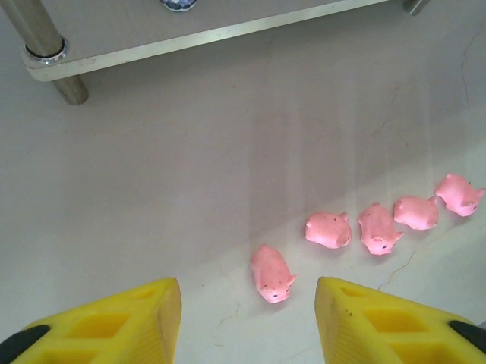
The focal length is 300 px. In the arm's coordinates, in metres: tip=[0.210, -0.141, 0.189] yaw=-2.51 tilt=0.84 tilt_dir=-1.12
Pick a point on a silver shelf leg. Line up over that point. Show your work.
Silver shelf leg: at (29, 17)
Spot straight below the gripper: (208, 296)
Error right in the picture: about -0.132 m
Error up in the picture: about 0.173 m
Picture right, in the arm's axes = (cos(yaw), sin(yaw)) = (cos(-2.51), sin(-2.51)) = (-0.807, -0.590)
Picture up, in the arm's axes = (-sin(yaw), cos(yaw)) = (0.590, -0.807)
Move = error right * picture right + error up * picture up = -0.132 * (-0.807, -0.590) + 0.173 * (0.590, -0.807) = (0.209, -0.062) m
Target = tip + move = (0.210, -0.141) + (0.209, -0.062) = (0.419, -0.203) m
Length of the move = sqrt(0.209^2 + (-0.062)^2) = 0.218 m
Lined up to begin with (within 0.02 m)? 0.218 >= 0.02, so no
